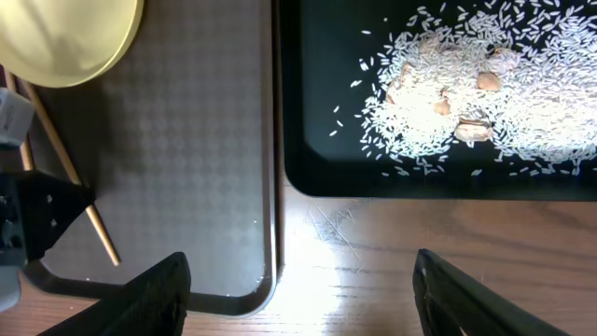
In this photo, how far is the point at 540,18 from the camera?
220mm

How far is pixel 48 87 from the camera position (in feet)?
0.935

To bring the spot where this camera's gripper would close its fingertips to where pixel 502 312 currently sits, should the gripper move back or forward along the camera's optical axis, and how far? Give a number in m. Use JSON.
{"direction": "back", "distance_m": 0.035}

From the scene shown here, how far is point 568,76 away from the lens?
222mm

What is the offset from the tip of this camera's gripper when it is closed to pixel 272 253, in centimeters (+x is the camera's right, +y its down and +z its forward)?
(-2.1, 4.7, 19.0)

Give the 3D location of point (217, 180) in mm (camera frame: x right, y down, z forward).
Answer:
(-74, 13, 287)

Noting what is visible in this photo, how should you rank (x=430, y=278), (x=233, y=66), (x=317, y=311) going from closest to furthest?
1. (x=430, y=278)
2. (x=233, y=66)
3. (x=317, y=311)

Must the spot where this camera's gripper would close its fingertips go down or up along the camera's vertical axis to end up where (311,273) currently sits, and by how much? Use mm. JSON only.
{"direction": "down", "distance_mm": 66}

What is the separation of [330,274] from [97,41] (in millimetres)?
312

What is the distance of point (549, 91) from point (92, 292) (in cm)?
47.0

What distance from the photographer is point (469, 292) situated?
0.067 m

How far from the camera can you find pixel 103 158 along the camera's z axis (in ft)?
1.006

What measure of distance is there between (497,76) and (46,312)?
528mm

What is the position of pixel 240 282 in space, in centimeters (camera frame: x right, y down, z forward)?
(-5.5, 11.5, 30.1)

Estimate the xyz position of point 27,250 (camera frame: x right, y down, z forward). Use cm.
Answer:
(-19.3, 6.0, 21.5)

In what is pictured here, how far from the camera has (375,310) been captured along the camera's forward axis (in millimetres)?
283

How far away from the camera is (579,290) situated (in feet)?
0.813

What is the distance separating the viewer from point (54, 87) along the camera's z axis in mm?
286

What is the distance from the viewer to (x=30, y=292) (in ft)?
1.170

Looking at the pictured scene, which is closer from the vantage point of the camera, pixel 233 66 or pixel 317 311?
pixel 233 66

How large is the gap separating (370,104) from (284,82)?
0.244 ft

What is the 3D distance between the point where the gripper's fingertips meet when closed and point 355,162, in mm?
179

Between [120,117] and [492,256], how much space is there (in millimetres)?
364

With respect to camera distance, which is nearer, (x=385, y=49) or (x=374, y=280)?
(x=385, y=49)

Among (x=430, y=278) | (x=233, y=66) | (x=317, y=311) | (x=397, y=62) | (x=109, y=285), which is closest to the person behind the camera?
(x=430, y=278)

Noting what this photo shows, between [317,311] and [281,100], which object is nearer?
[281,100]

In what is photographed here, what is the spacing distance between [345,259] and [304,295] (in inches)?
2.21
